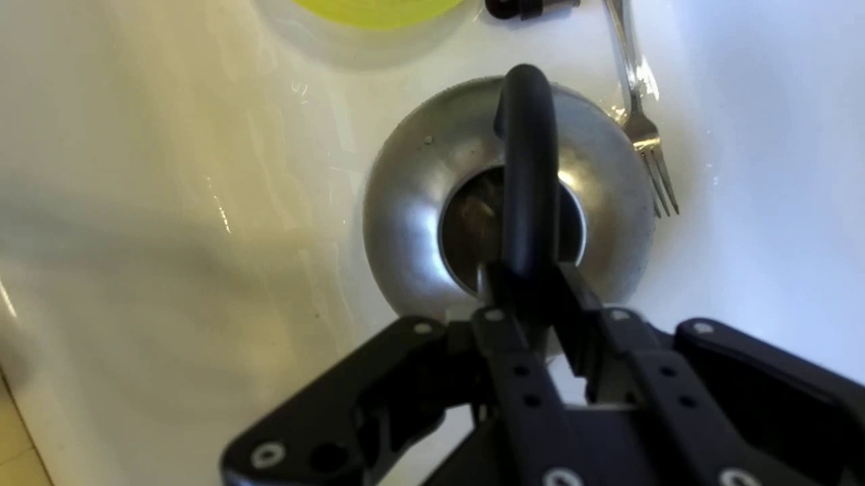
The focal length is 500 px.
Give your best guess for how wide the dark arched handle at column 527, row 132 is. In mm, please. Leave out the unit.
Answer:
16
please estimate depth for the dark arched handle at column 527, row 132
In mm, please. Leave out the unit.
Answer:
156
